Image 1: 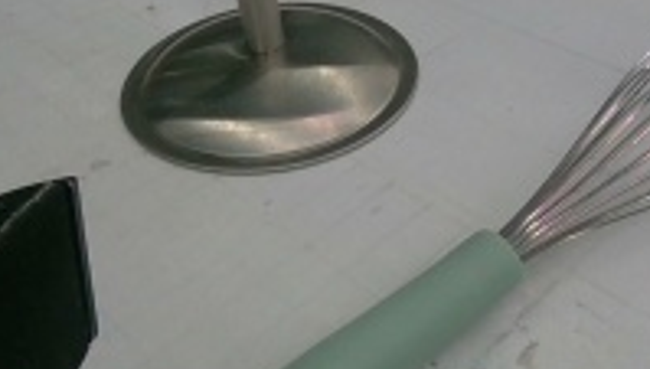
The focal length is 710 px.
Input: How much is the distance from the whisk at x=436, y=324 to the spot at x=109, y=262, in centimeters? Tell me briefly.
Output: Straight line: 12.9 cm.
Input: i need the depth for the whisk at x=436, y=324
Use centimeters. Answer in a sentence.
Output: It's roughly 21.8 cm from the lens.
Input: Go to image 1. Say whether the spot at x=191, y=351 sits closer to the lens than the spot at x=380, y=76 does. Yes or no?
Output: Yes
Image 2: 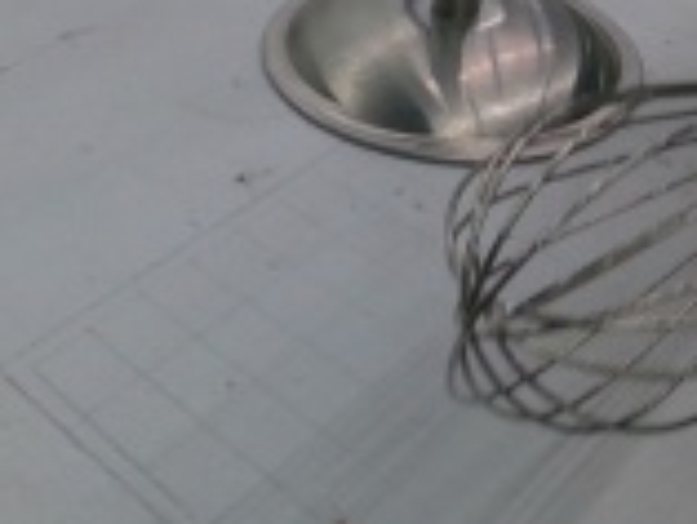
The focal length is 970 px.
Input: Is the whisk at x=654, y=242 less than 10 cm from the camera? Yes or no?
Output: No
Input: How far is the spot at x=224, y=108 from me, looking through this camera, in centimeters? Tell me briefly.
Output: Looks like 35.3 cm.
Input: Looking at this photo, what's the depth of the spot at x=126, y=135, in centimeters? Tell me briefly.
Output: 33.8 cm or so.
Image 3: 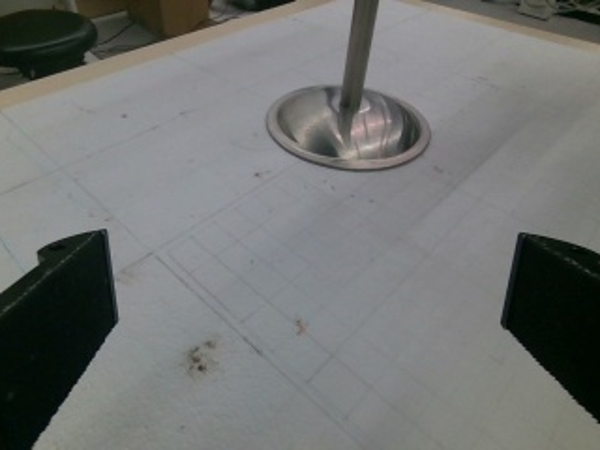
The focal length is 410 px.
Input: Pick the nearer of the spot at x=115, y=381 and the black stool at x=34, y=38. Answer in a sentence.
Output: The spot at x=115, y=381 is in front.
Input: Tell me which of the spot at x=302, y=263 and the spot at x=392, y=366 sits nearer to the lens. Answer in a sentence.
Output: The nearer one is the spot at x=392, y=366.
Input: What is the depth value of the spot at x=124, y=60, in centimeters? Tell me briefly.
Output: 45.4 cm, roughly.
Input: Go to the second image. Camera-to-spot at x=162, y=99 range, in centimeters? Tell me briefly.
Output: Depth: 35.4 cm.
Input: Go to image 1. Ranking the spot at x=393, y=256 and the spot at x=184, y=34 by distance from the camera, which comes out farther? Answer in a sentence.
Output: The spot at x=184, y=34 is further.
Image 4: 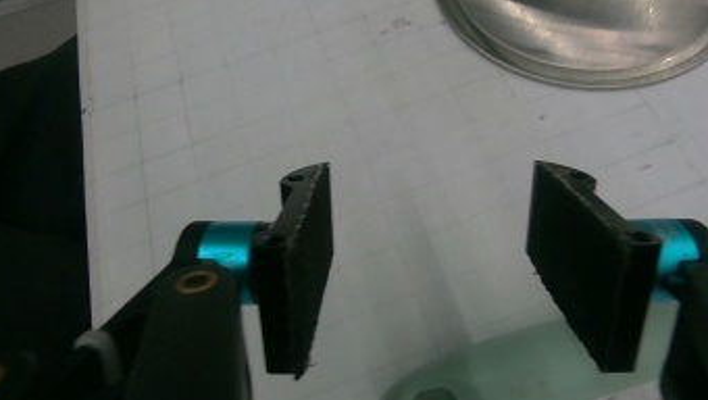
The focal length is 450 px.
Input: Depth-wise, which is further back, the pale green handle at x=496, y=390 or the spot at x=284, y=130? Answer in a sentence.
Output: The more distant is the spot at x=284, y=130.
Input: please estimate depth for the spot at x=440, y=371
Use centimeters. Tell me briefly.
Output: About 13.7 cm.
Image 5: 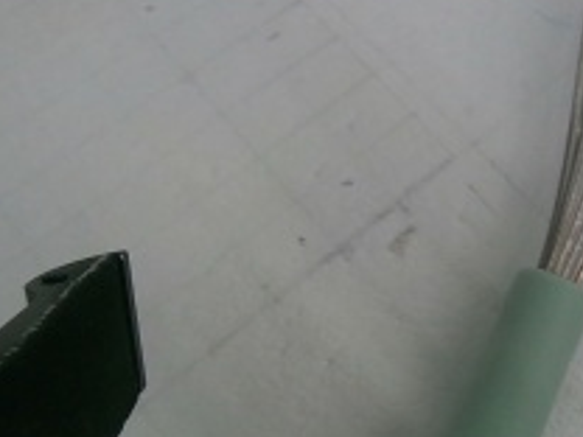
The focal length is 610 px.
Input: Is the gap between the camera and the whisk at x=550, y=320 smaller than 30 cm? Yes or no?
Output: Yes
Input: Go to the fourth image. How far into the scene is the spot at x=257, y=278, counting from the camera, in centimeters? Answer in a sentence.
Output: The camera is 7.4 cm from the spot at x=257, y=278.
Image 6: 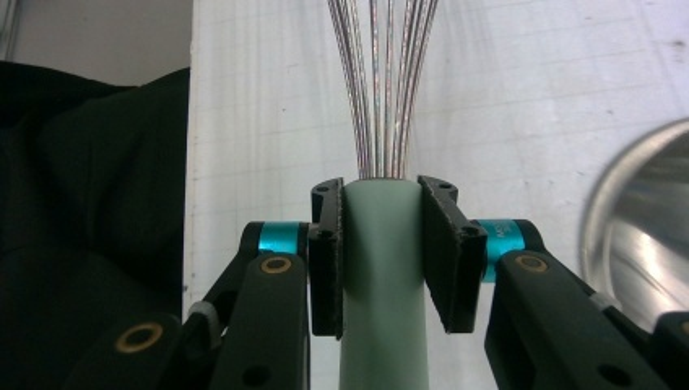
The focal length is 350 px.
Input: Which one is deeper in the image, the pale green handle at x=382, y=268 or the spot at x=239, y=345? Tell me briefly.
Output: Farther: the pale green handle at x=382, y=268
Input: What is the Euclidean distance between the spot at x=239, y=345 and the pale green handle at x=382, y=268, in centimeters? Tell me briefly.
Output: ~4.2 cm
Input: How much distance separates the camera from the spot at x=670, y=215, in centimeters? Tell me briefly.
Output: 15.2 cm.
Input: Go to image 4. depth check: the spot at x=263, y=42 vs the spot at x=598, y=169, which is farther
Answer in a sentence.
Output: The spot at x=263, y=42 is the more distant one.
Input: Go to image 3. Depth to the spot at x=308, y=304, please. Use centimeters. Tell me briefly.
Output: Roughly 23.4 cm from the viewpoint.
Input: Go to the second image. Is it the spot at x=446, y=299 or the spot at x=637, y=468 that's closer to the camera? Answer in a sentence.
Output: That's the spot at x=637, y=468.
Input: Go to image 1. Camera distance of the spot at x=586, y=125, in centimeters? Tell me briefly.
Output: Looks like 30.4 cm.
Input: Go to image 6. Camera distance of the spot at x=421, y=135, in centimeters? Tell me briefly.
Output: 17.9 cm from the camera.
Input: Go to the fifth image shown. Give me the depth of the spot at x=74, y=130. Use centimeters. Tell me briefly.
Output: 20.5 cm or so.
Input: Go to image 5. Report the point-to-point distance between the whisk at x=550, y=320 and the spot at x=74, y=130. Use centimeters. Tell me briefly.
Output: Roughly 15.6 cm.
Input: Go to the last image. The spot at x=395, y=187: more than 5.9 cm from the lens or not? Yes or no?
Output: Yes
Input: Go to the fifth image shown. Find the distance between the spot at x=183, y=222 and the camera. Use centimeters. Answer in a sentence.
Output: It's about 19.1 cm away.
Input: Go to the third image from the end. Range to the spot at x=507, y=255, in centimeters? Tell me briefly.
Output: 16.6 cm, roughly.
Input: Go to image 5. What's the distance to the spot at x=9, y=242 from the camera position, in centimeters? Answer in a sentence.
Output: That's 19.3 cm.
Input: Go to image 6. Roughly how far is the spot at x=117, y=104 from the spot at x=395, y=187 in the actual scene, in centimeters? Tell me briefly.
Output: About 34.6 cm apart.
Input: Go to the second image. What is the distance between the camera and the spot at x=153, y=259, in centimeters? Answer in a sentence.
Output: That's 29.1 cm.
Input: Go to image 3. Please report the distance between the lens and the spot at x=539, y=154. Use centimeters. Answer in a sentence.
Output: It's about 36.6 cm away.
